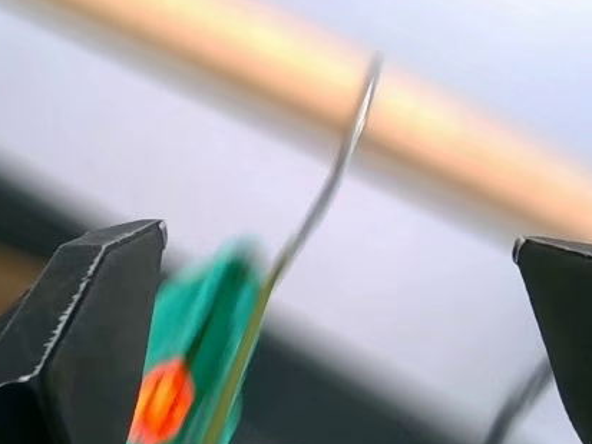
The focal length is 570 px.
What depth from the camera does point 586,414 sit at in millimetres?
84

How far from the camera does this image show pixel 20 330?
0.216 ft

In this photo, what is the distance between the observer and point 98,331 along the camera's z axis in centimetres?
7.2

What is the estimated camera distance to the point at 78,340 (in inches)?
2.64

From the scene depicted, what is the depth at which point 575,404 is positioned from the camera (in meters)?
0.087

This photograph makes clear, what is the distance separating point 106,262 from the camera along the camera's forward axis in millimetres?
77

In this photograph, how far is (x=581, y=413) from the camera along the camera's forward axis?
8.6cm

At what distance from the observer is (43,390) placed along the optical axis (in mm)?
60
